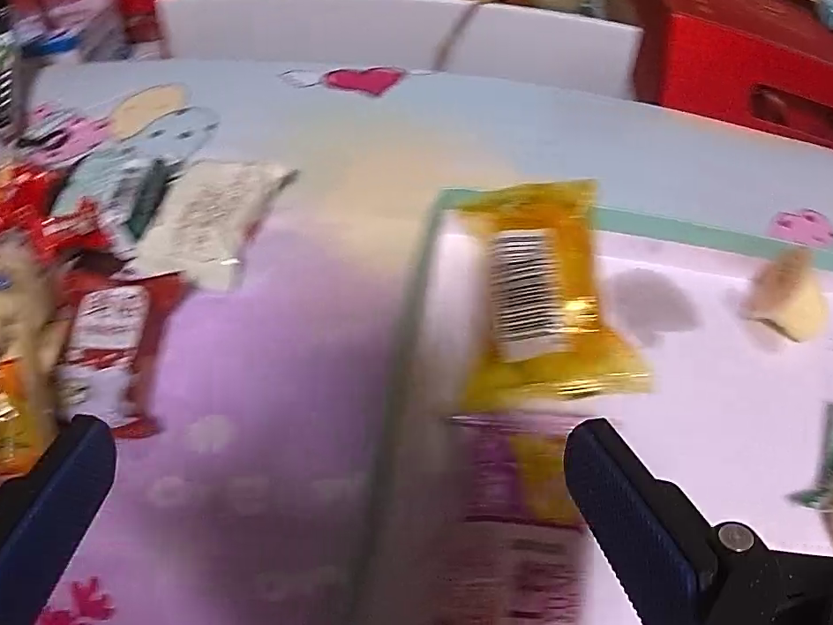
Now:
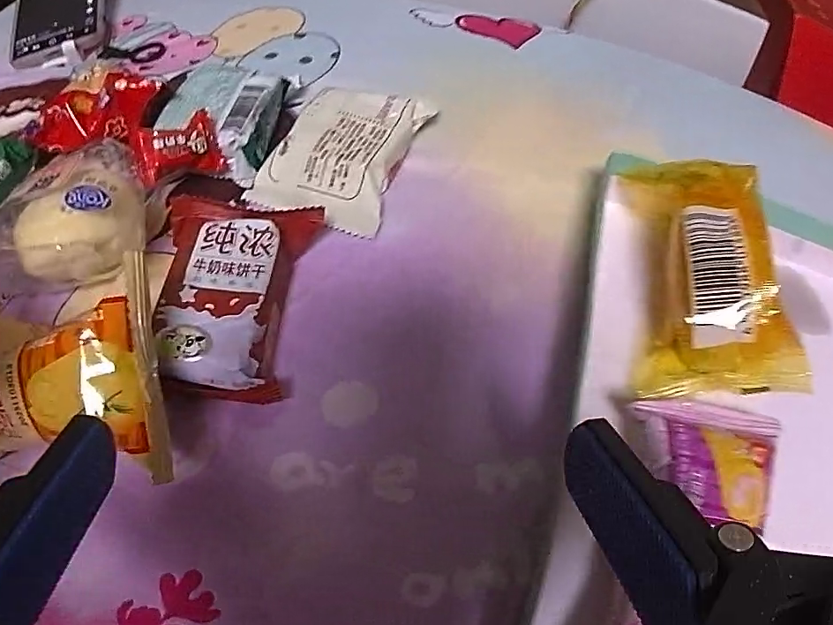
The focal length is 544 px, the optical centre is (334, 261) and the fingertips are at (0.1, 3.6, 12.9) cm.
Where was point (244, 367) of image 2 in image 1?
[119, 409]
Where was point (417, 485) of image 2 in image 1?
[268, 499]
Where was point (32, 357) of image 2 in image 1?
out of view
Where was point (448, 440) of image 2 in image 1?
[295, 459]
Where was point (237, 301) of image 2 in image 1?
[113, 356]
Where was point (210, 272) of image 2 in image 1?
[92, 334]
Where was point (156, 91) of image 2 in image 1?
[50, 181]
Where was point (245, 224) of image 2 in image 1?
[121, 291]
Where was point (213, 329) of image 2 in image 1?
[95, 380]
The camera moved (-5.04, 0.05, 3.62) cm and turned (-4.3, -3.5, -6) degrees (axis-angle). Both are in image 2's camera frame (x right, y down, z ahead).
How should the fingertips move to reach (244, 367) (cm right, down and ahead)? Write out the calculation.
Same point in image 1: (119, 409)
Lens distortion: too large to triangulate
Depth ≈ 17.7 cm
Right of the camera = (x − centre x) × depth ÷ focal length = (244 − 334) × 17.7 ÷ 544 = -2.9 cm
Down from the camera = (y − centre y) × depth ÷ focal length = (367 − 261) × 17.7 ÷ 544 = 3.4 cm
Offset = (right, down, depth) − fingertips = (-2.9, 3.4, 17.7) − (0.1, 3.6, 12.9) = (-3.0, -0.2, 4.8) cm
Between the fingers? no
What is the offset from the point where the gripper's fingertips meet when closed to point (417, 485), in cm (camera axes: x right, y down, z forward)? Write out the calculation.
Same point in image 1: (268, 499)
Lens distortion: too large to triangulate
Depth ≈ 17.0 cm
Right of the camera ≈ 2.8 cm
Down from the camera ≈ 7.5 cm
Offset = (right, down, depth) − fingertips = (2.8, 7.5, 17.0) − (0.1, 3.6, 12.9) = (2.7, 3.9, 4.1) cm
Between the fingers? no
